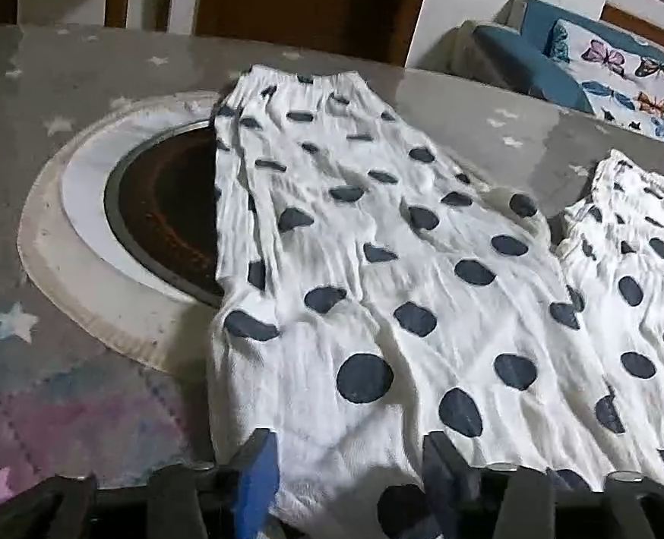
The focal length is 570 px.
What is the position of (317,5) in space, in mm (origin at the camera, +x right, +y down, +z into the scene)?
(-66, -1131, 2229)

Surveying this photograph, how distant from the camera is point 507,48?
1628mm

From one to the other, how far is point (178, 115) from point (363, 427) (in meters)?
0.30

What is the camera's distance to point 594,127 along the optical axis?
621 mm

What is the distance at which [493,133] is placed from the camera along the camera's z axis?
496mm

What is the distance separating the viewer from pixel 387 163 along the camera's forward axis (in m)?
0.38

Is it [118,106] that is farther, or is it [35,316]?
[118,106]

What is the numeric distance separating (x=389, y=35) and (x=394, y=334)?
7.331 ft

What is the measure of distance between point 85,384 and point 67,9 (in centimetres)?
231.2

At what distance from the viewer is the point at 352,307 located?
232 mm

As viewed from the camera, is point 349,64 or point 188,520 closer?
point 188,520

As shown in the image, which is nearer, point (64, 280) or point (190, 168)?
point (64, 280)

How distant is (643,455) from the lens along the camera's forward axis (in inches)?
7.60

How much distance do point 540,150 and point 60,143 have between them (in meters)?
0.41

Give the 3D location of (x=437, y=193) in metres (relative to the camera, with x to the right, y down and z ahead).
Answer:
(0.068, -0.049, 0.359)

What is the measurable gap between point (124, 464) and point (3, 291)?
0.343 feet

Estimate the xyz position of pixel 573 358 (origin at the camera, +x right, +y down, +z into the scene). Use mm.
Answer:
(108, 39, 234)

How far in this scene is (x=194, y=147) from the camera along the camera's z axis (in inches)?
14.15

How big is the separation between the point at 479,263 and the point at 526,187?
15.7 cm

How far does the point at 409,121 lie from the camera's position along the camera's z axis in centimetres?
47.0

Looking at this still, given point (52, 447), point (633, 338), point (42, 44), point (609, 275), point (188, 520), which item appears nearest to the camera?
point (188, 520)

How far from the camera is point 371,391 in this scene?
0.617 feet

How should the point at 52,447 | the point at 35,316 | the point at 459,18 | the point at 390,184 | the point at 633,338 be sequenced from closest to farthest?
the point at 52,447, the point at 35,316, the point at 633,338, the point at 390,184, the point at 459,18
